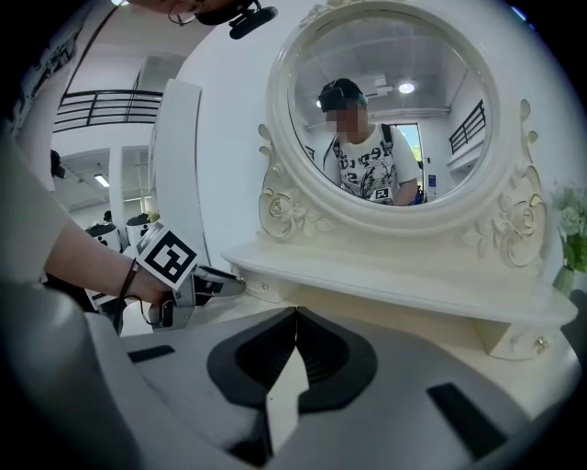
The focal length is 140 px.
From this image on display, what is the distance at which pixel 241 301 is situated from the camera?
27.2 cm

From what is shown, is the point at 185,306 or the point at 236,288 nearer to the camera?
the point at 185,306

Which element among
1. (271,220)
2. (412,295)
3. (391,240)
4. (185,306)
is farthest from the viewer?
(271,220)

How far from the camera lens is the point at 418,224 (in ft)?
0.569

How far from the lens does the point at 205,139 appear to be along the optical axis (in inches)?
23.99

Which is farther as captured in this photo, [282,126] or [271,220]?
[271,220]

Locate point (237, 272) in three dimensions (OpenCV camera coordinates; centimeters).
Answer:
(-13.0, 7.8, 29.2)

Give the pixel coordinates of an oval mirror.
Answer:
(390, 110)

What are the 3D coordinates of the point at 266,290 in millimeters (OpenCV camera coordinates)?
(-58, 107, 265)

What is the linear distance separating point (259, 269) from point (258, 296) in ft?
0.251

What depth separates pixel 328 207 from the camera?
0.259 m

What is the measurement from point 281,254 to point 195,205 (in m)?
0.816

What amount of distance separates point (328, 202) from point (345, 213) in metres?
0.038

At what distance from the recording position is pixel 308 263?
252 mm

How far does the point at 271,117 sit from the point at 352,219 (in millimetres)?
312

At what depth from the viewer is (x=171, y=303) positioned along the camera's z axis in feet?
0.478

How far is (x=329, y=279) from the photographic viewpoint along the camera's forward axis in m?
0.192

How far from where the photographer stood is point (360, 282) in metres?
0.179
